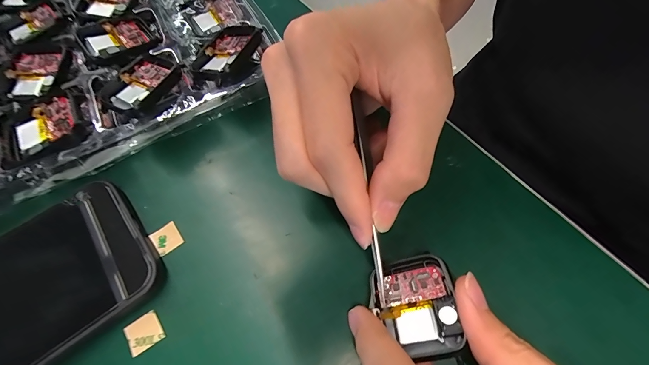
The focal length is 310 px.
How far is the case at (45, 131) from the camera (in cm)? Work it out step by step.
Endpoints: (2, 161), (87, 131)
True span ≈ 5.2 cm
Span in the image = √((87 − 2)² + (161 − 131)²) = 90 px
Depth = focal length × true span / span in the image = 310 × 5.2 / 90 = 17.9 cm
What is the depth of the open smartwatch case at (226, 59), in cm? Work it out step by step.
Endpoints: (199, 80), (255, 26)
True span ≈ 4.8 cm
Span in the image = √((255 − 199)² + (80 − 26)²) = 78 px
Depth = focal length × true span / span in the image = 310 × 4.8 / 78 = 19.1 cm
